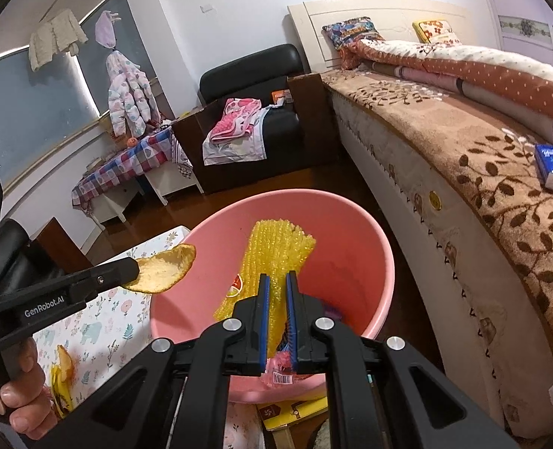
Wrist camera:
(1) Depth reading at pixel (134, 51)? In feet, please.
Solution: about 4.5ft
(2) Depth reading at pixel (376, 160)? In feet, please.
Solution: about 2.3ft
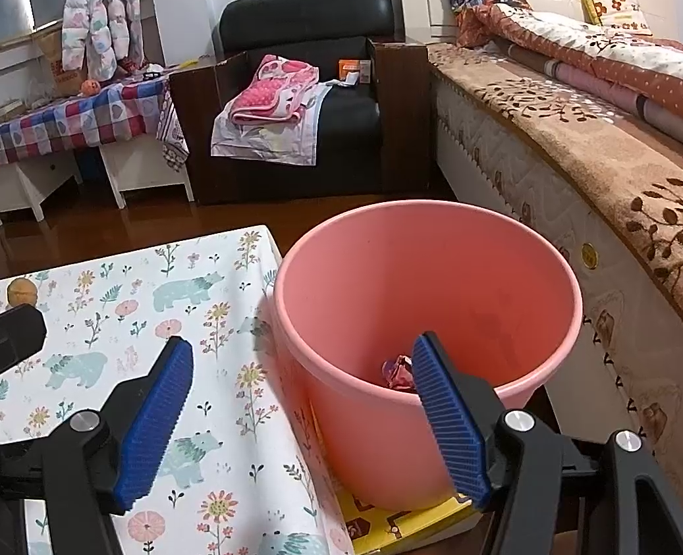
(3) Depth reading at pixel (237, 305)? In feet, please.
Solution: about 1.0ft
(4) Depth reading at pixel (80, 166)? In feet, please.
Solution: about 6.2ft
